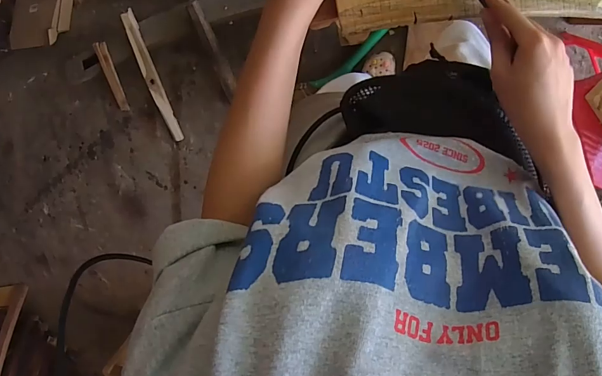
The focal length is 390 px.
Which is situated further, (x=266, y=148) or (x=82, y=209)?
(x=82, y=209)

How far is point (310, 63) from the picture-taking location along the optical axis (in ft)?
3.938

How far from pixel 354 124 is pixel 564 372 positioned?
264mm

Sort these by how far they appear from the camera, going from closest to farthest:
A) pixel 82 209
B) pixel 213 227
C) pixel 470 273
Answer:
1. pixel 470 273
2. pixel 213 227
3. pixel 82 209

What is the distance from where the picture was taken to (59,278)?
1586mm

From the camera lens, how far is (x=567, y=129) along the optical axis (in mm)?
246

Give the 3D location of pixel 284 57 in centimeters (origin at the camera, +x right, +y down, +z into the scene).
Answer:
(-1.4, -10.2, 29.0)

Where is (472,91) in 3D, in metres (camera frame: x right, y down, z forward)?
(0.147, -0.089, 0.312)

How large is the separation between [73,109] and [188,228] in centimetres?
136.8

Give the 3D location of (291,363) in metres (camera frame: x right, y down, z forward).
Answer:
(-0.005, 0.075, 0.155)

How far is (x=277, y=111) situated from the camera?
1.031 ft

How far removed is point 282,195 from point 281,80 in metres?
0.105

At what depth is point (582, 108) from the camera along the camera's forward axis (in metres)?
0.696

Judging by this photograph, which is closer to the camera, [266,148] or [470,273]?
[470,273]

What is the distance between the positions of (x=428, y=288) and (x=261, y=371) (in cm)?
9.8

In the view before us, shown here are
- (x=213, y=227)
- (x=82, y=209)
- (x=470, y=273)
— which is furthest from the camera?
(x=82, y=209)

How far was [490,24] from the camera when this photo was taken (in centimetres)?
26.1

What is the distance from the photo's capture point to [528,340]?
0.159 meters

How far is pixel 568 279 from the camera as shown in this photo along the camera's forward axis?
0.556 ft

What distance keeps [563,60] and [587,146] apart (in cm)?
66.9

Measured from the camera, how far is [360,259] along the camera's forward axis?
18.7 centimetres

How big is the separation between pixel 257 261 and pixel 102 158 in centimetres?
142.2
